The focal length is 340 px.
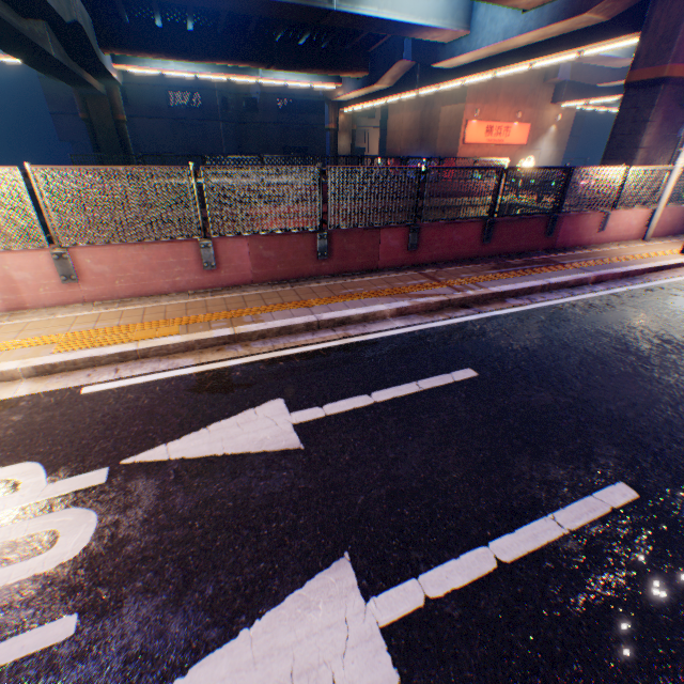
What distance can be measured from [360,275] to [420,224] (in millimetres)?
1979

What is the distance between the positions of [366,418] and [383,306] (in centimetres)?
293

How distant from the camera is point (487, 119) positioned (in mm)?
27609

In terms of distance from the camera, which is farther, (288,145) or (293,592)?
(288,145)

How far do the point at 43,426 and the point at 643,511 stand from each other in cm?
605

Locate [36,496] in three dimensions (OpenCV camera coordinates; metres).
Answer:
(-2.72, 1.38, 3.05)

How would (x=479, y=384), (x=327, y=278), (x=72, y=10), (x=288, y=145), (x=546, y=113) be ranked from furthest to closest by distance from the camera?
(x=288, y=145) → (x=546, y=113) → (x=72, y=10) → (x=327, y=278) → (x=479, y=384)

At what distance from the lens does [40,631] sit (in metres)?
2.20

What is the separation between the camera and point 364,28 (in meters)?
16.5

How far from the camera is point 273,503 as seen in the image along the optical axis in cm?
301

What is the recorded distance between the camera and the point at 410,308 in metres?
6.52

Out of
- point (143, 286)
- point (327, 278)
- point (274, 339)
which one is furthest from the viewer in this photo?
point (327, 278)

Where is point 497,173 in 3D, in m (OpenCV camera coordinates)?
(3.78, -4.09, 8.30)

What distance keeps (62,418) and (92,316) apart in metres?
2.55

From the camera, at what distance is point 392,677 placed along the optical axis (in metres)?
2.02

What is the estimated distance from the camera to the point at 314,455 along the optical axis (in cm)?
350

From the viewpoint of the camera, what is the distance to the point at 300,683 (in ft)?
6.55

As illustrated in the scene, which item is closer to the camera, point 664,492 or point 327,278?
point 664,492

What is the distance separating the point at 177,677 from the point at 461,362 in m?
4.46

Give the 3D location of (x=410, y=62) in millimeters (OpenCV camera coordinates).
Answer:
(4308, -17467, 21375)

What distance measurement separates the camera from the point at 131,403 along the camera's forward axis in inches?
165

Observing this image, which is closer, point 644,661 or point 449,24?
point 644,661

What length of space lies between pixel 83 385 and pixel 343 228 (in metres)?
5.33
